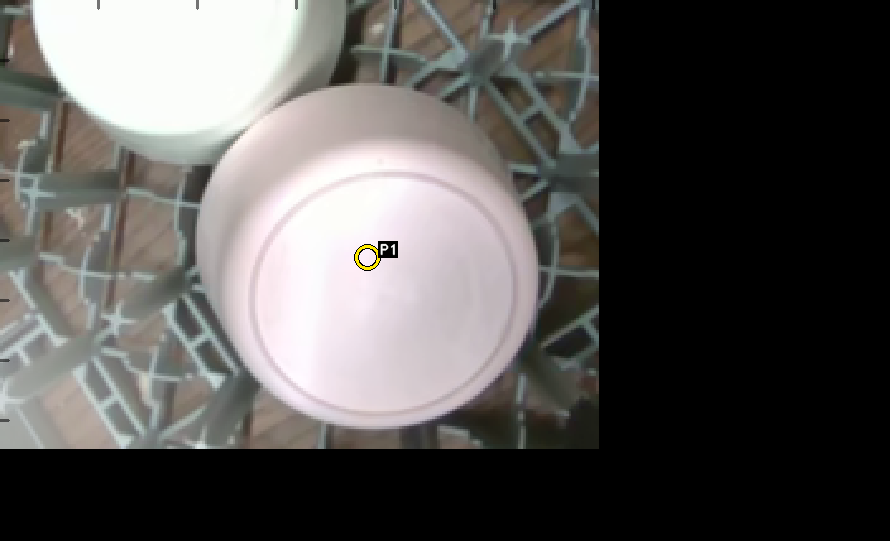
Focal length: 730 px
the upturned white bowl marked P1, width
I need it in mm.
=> 99 mm wide.
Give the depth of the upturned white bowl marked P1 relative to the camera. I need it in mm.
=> The upturned white bowl marked P1 sits about 218 mm away.
